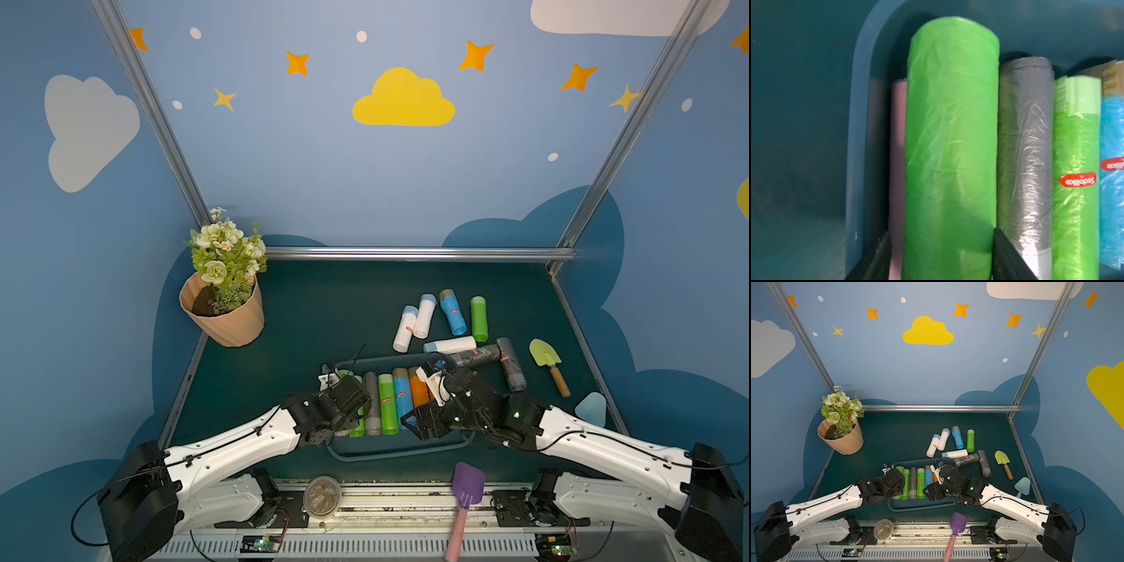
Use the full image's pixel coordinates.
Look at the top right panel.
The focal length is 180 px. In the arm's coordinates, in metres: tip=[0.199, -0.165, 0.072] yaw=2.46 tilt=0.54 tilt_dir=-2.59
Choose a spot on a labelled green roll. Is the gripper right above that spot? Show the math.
Labelled green roll: at (1076, 153)
Spot straight below the gripper: (937, 234)
Gap right in the image ≈ 0.105 m
Gap up in the image ≈ 0.037 m
Image right, in the arm's axes = (cos(yaw), sin(yaw)) = (cos(2.46), sin(2.46)) = (-0.777, 0.630)
Image up, in the arm's axes = (-sin(yaw), cos(yaw)) = (-0.630, -0.777)
Move = gap right · image right + gap up · image up = 0.105 · (-0.777, 0.630) + 0.037 · (-0.630, -0.777) = (-0.105, 0.037) m
Target = tip + move = (0.199, -0.165) + (-0.105, 0.037) = (0.094, -0.128) m
Distance to move = √((-0.105)² + 0.037²) = 0.111 m
Lined up (within 0.02 m)? 0.111 ≥ 0.02, so no
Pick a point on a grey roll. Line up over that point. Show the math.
Grey roll: at (1025, 140)
Spot straight below the gripper: (937, 234)
Gap right in the image ≈ 0.065 m
Gap up in the image ≈ 0.047 m
Image right, in the arm's axes = (cos(yaw), sin(yaw)) = (cos(2.46), sin(2.46)) = (-0.777, 0.630)
Image up, in the arm's axes = (-sin(yaw), cos(yaw)) = (-0.630, -0.777)
Move = gap right · image right + gap up · image up = 0.065 · (-0.777, 0.630) + 0.047 · (-0.630, -0.777) = (-0.080, 0.004) m
Target = tip + move = (0.199, -0.165) + (-0.080, 0.004) = (0.119, -0.161) m
Distance to move = √((-0.080)² + 0.004²) = 0.080 m
Lined up before the move (within 0.02 m)? 0.080 ≥ 0.02, so no
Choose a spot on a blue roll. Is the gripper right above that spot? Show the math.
Blue roll: at (1120, 181)
Spot straight below the gripper: (937, 234)
Gap right in the image ≈ 0.145 m
Gap up in the image ≈ 0.017 m
Image right, in the arm's axes = (cos(yaw), sin(yaw)) = (cos(2.46), sin(2.46)) = (-0.777, 0.630)
Image up, in the arm's axes = (-sin(yaw), cos(yaw)) = (-0.630, -0.777)
Move = gap right · image right + gap up · image up = 0.145 · (-0.777, 0.630) + 0.017 · (-0.630, -0.777) = (-0.123, 0.078) m
Target = tip + move = (0.199, -0.165) + (-0.123, 0.078) = (0.076, -0.087) m
Distance to move = √((-0.123)² + 0.078²) = 0.146 m
Lined up (within 0.02 m)? 0.146 ≥ 0.02, so no
